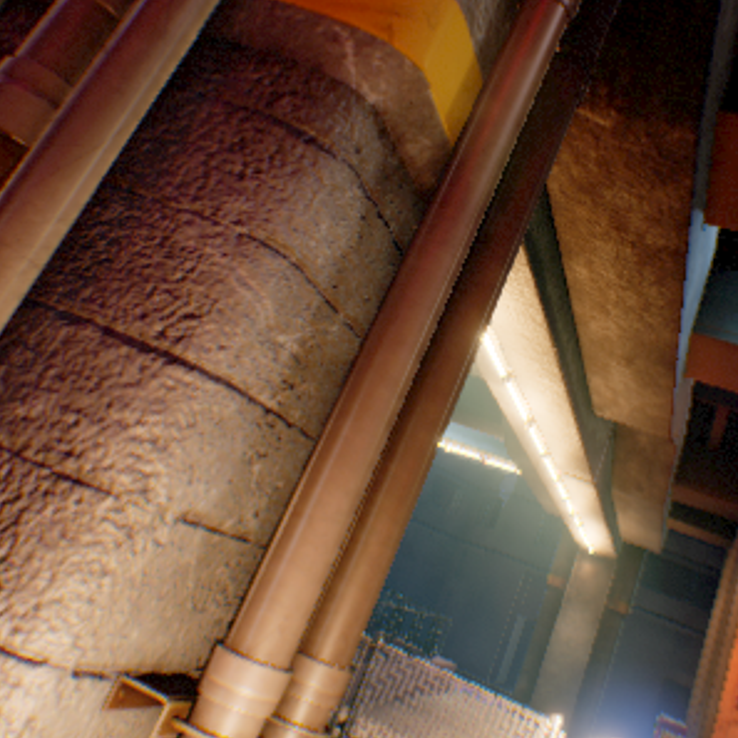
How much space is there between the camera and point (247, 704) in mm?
2394

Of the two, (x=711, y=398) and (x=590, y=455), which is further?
(x=711, y=398)

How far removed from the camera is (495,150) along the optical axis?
108 inches

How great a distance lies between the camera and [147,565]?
2399 mm

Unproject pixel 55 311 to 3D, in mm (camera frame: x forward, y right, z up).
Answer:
(2479, -878, 192)

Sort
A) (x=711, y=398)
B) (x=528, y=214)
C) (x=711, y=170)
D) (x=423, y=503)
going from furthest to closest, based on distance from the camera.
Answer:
1. (x=423, y=503)
2. (x=711, y=398)
3. (x=711, y=170)
4. (x=528, y=214)

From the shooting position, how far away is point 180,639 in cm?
268

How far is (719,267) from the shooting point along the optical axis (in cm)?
1146

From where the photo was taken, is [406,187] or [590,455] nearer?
[406,187]

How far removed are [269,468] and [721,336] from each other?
10.0 metres

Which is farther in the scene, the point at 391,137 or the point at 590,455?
the point at 590,455

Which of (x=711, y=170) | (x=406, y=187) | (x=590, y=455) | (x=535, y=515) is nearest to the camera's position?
(x=406, y=187)

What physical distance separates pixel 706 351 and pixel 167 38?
1110 centimetres

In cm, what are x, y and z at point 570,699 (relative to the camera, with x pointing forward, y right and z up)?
(2954, 743, -1152)

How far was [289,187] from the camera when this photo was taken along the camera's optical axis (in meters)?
2.50

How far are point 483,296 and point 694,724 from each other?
2225cm

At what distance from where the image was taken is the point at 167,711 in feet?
7.83

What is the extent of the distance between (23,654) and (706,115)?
5.71 meters

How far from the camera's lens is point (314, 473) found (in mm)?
2534

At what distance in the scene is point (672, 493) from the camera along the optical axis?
22.5 meters

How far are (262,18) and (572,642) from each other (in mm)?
30636

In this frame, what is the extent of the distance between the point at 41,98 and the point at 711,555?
140 ft

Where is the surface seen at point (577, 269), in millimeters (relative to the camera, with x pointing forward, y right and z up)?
(8930, 2462, 1186)
